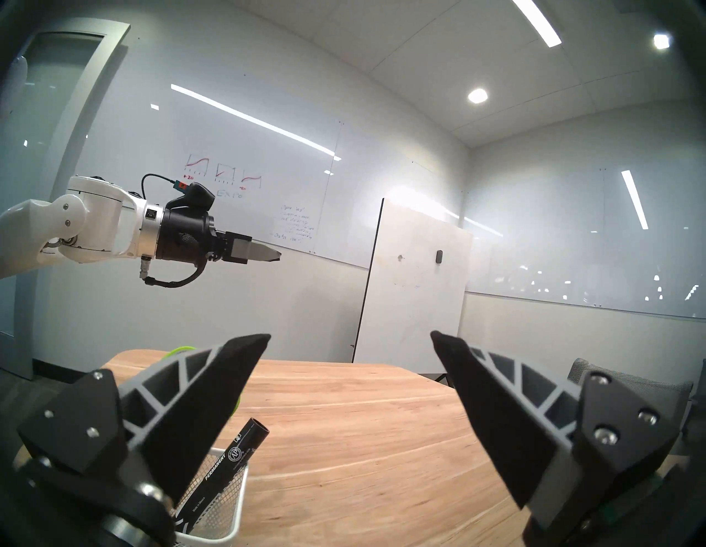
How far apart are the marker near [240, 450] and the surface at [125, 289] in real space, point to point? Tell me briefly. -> About 1.91 m apart.
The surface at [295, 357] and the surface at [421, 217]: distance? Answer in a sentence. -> My estimate is 1.63 m.
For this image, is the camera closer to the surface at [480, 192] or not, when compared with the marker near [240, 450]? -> no
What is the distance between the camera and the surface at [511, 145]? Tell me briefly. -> 2.75 m from the camera.
